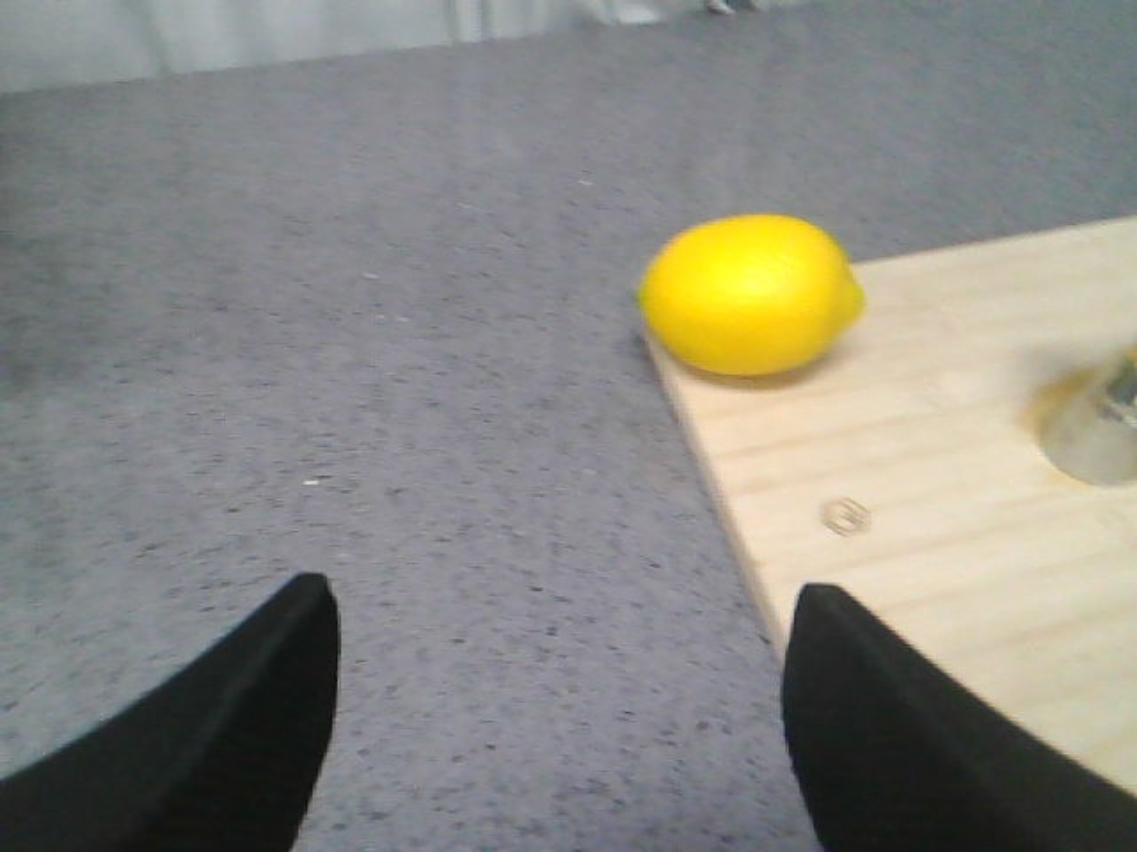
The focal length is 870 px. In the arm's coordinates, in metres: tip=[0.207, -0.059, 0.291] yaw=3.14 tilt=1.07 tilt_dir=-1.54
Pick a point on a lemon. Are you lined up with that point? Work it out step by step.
Lemon: at (752, 293)
Going straight down, the gripper lands: below the picture
Error right in the picture ~ 0.067 m
Error up in the picture ~ 0.195 m
Picture right, in the arm's axes = (cos(yaw), sin(yaw)) = (cos(3.14), sin(3.14)) = (-1.000, 0.002)
Picture up, in the arm's axes = (-sin(yaw), cos(yaw)) = (-0.002, -1.000)
Move = error right * picture right + error up * picture up = 0.067 * (-1.000, 0.002) + 0.195 * (-0.002, -1.000) = (-0.067, -0.195) m
New position = tip + move = (0.207, -0.059) + (-0.067, -0.195) = (0.140, -0.254) m
Length of the move = sqrt((-0.067)**2 + (-0.195)**2) = 0.206 m
Lined up (within 0.02 m)? 0.206 >= 0.02, so no
